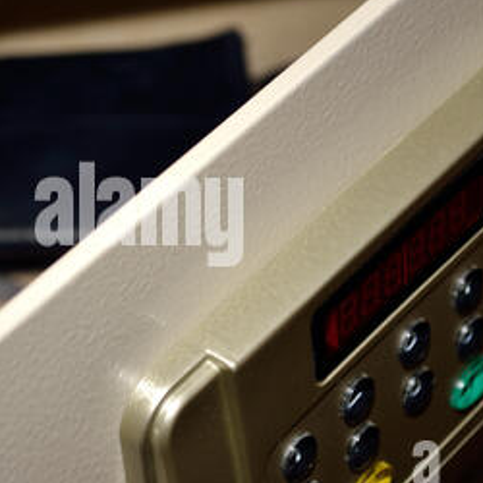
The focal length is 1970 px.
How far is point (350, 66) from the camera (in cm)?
37.4
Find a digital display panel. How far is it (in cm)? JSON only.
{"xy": [402, 265], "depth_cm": 39.4}
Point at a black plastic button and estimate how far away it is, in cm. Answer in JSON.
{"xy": [358, 400], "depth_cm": 39.7}
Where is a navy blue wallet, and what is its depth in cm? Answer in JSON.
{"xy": [24, 142], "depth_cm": 58.0}
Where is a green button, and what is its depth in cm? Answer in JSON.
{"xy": [472, 383], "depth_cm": 43.5}
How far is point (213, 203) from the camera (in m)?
0.363
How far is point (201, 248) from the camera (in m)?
0.366
